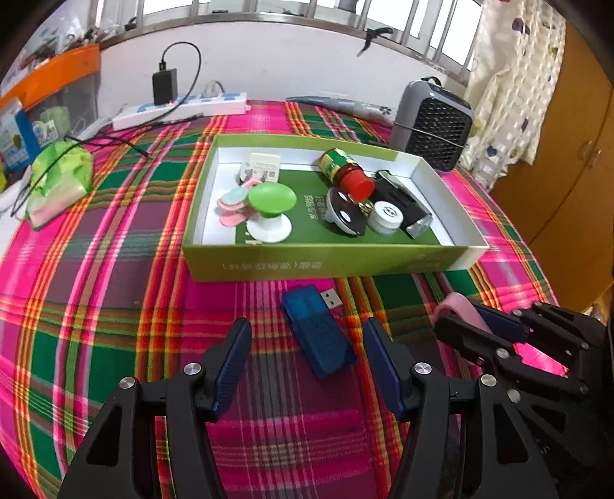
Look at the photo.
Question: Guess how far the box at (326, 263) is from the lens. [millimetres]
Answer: ~142mm.

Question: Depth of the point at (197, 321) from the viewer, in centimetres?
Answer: ~12.5cm.

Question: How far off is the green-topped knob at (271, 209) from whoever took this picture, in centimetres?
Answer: ~14.6cm.

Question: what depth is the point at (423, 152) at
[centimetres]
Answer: ~26.4cm.

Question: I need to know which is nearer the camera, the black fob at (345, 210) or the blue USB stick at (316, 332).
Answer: The blue USB stick.

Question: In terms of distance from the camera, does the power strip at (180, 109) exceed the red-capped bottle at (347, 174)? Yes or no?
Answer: Yes.

